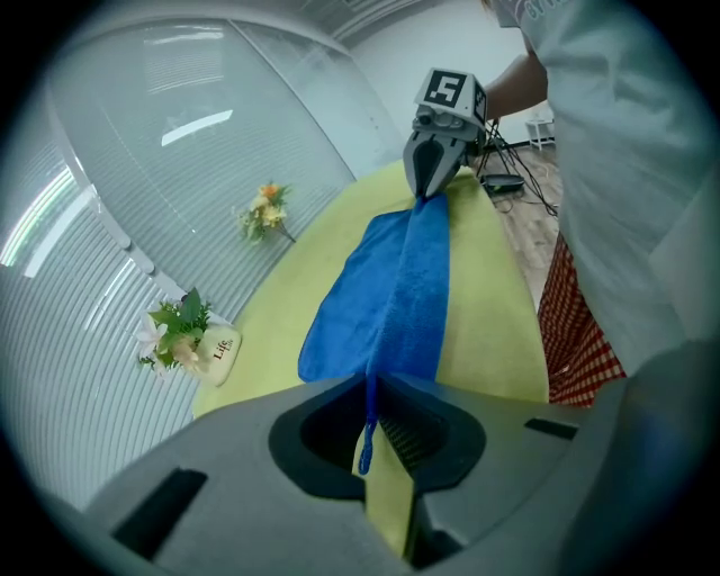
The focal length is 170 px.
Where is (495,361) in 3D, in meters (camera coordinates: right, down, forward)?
(0.087, 0.050, 0.091)

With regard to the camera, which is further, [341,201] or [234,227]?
[341,201]

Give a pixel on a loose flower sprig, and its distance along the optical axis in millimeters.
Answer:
(264, 212), 475 millimeters

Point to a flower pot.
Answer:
(191,339)

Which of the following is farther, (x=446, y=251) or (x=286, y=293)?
(x=286, y=293)

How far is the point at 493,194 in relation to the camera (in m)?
1.370

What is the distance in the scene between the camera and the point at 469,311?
0.124 metres

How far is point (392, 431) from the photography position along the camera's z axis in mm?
87

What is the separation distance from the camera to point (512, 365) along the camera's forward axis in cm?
8.4

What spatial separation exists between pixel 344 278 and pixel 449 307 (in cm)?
13.7

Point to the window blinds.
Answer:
(135, 168)

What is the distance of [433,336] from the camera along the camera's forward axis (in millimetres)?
129

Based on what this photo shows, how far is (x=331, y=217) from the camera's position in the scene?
1.813ft

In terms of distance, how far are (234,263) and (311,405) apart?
0.561 metres

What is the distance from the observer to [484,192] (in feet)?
0.692

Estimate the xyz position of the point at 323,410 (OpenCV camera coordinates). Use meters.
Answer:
(-0.018, 0.053, 0.062)

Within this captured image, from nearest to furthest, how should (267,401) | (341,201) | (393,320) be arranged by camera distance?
(267,401) < (393,320) < (341,201)

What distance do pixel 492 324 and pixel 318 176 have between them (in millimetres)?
946

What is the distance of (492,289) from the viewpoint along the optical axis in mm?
123

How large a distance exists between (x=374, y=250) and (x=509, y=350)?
19.3 cm
